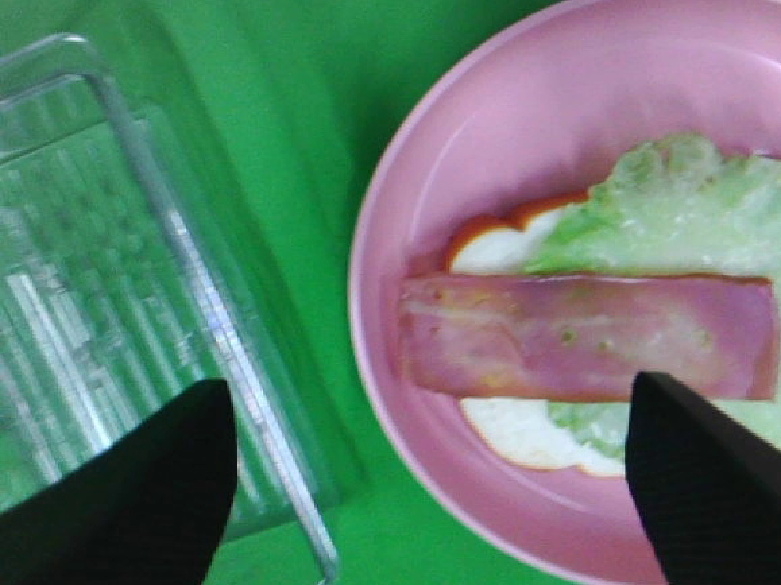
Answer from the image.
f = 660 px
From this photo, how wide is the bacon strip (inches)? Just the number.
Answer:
1.7
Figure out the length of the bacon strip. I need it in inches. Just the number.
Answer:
4.9
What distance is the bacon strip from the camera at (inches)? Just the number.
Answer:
8.8
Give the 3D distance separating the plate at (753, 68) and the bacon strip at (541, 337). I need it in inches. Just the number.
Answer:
4.4
